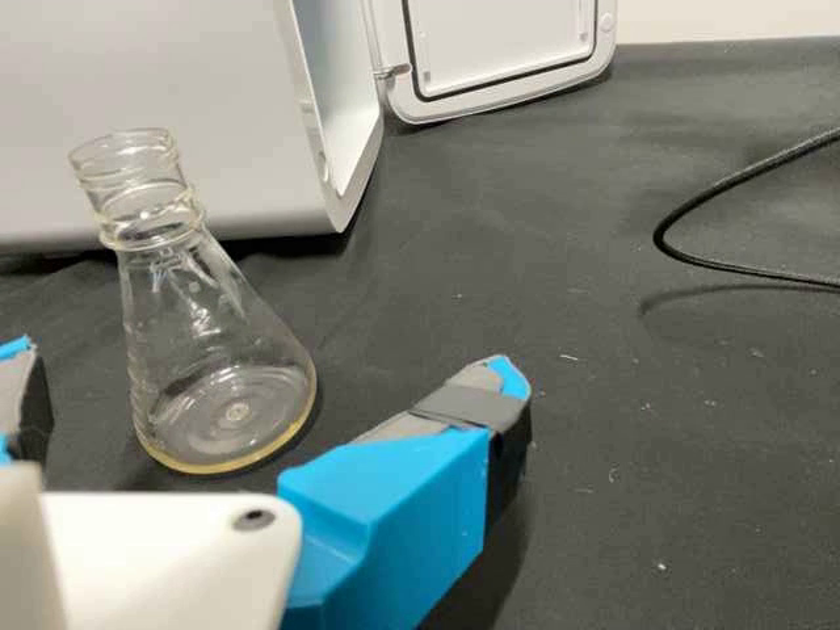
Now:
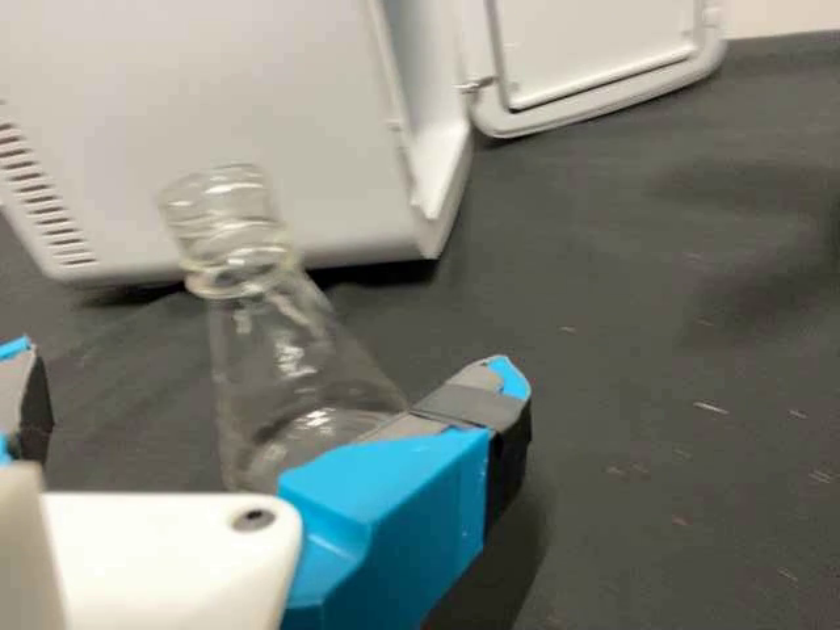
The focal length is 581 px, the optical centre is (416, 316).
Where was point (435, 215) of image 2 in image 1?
[345, 192]
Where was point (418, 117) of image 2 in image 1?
[330, 101]
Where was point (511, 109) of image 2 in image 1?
[422, 97]
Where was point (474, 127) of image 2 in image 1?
[385, 112]
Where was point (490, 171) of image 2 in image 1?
[399, 154]
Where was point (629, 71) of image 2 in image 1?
[530, 68]
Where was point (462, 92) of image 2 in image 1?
[376, 78]
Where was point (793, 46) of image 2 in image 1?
[675, 53]
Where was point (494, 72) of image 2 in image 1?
[406, 61]
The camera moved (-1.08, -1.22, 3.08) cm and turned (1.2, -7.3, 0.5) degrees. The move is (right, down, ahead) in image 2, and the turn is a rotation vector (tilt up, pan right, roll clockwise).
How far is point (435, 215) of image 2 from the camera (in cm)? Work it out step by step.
In image 1: (345, 192)
Lens distortion: small
With the camera's turn undone = (345, 192) rotated by (-1.2, 7.3, -0.5) degrees = (419, 206)
Parallax in x = 419 - 435 = -16 px
Pixels from centre = 419 - 416 = 3 px
Depth = (focal length * move right - pixels from centre * move ahead) / parallax = (581 * (-1.08) - 3 * 3.08) / (-16) = (-627.48 - 9.24) / (-16) = -636.72 / (-16) = 39.8 cm
